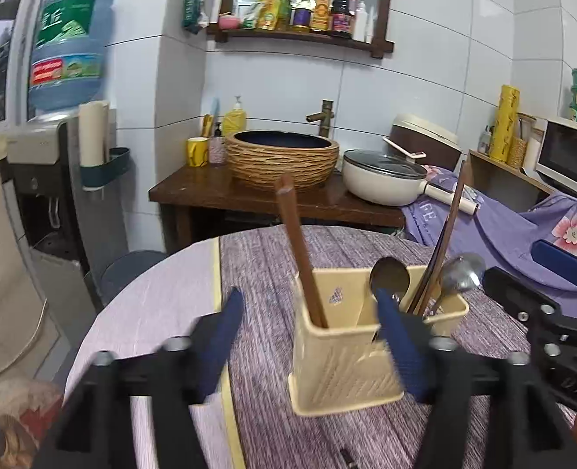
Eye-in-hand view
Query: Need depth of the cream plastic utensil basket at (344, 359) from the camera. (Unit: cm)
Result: About 18.9 centimeters
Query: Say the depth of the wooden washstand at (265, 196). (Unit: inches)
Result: About 30.9 inches
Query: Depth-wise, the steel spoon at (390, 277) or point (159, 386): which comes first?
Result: Point (159, 386)
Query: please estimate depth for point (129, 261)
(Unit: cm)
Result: About 84.5 centimeters
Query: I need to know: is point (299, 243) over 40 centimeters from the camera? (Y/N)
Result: N
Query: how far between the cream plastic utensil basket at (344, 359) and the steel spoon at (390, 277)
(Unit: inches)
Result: About 3.2 inches
